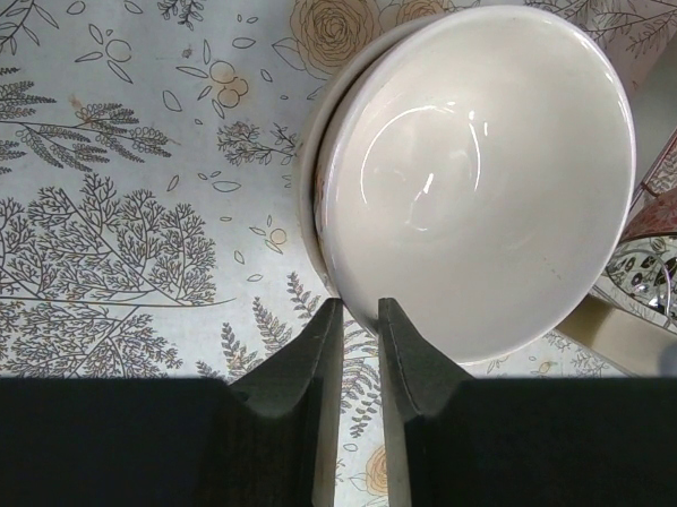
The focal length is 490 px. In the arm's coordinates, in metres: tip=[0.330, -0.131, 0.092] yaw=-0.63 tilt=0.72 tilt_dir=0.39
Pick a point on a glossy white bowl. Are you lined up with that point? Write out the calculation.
Glossy white bowl: pixel (479, 139)
Going straight down, the gripper lands at: (291, 237)
Offset right in the image ≈ 0.066 m
Offset up in the image ≈ 0.046 m
Image right, in the arm's axes = (cos(yaw), sin(yaw)) = (cos(-0.63), sin(-0.63)) = (0.808, -0.589)
Image up, in the arm's axes = (-sin(yaw), cos(yaw)) = (0.589, 0.808)
Move = offset right · image right + offset up · image up = 0.066 · (0.808, -0.589) + 0.046 · (0.589, 0.808) = (0.080, -0.002) m
New position = tip + move = (0.330, -0.131) + (0.080, -0.002) = (0.410, -0.133) m
Length of the move = √(0.080² + (-0.002)²) = 0.080 m
Lined up (within 0.02 m)? 0.080 ≥ 0.02, so no
